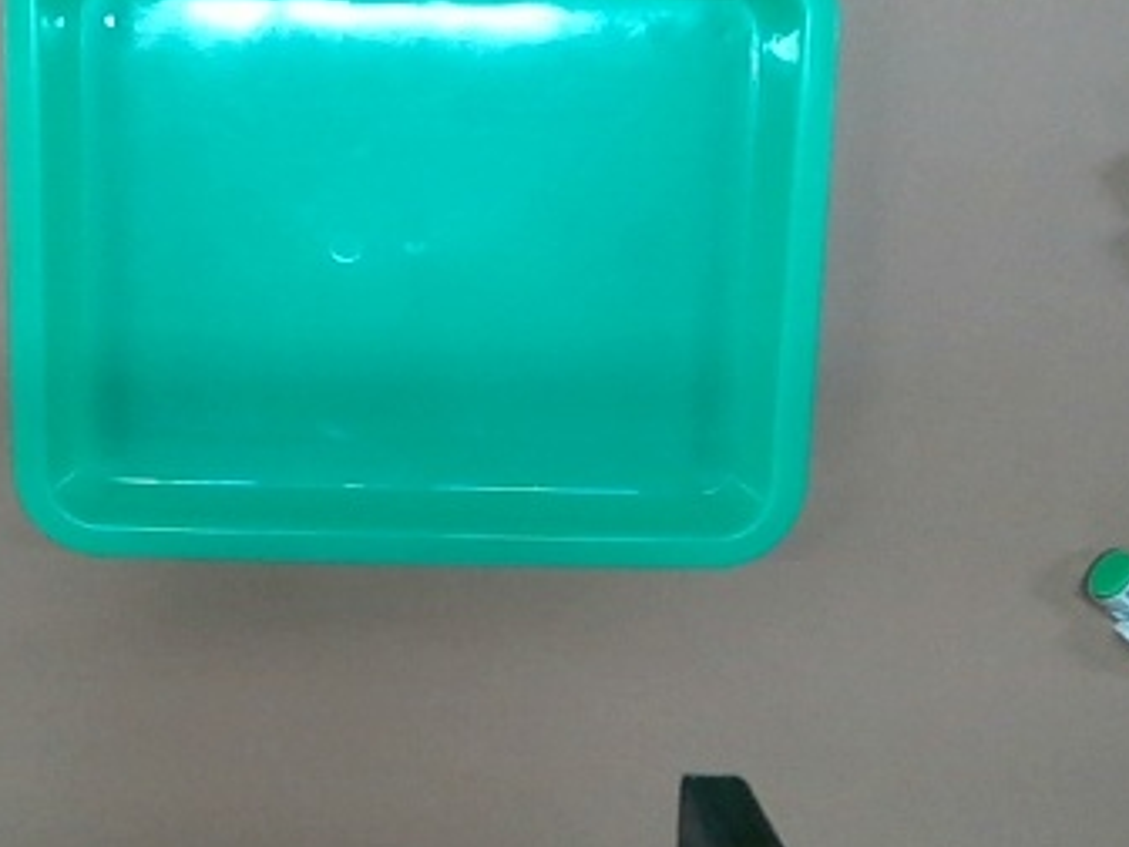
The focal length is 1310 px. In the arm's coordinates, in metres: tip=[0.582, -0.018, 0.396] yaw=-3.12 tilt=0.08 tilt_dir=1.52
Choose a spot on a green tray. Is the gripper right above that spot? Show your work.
Green tray: pixel (418, 287)
Where the gripper would land: (361, 300)
Offset right in the image ≈ 0.024 m
Offset up in the image ≈ 0.005 m
Image right, in the arm's axes = (cos(yaw), sin(yaw)) = (cos(-3.12), sin(-3.12)) = (-1.000, -0.022)
Image up, in the arm's axes = (-sin(yaw), cos(yaw)) = (0.022, -1.000)
Move = offset right * image right + offset up * image up = 0.024 * (-1.000, -0.022) + 0.005 * (0.022, -1.000) = (-0.024, -0.006) m
Target = tip + move = (0.582, -0.018) + (-0.024, -0.006) = (0.558, -0.024) m
Length of the move = sqrt((-0.024)^2 + (-0.006)^2) = 0.025 m
Lined up (within 0.02 m)? 0.025 >= 0.02, so no
